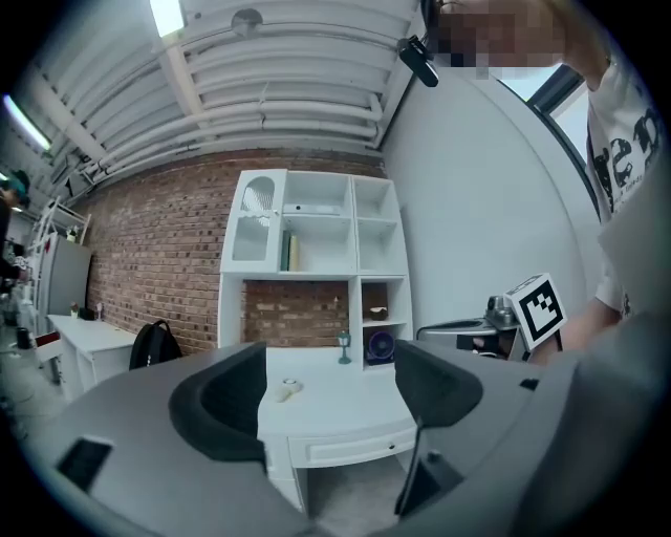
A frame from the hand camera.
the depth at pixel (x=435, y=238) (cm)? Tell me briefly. The camera sees pixel (x=435, y=238) at a depth of 88.5 cm.
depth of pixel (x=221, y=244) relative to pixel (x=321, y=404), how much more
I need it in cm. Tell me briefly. The camera's distance to pixel (x=221, y=244) is greater than its distance to pixel (x=321, y=404) by 54.8 cm.
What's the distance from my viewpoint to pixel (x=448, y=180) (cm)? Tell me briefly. Pixel (x=448, y=180) lies at roughly 75.2 cm from the camera.
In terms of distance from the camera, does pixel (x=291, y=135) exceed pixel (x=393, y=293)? Yes.
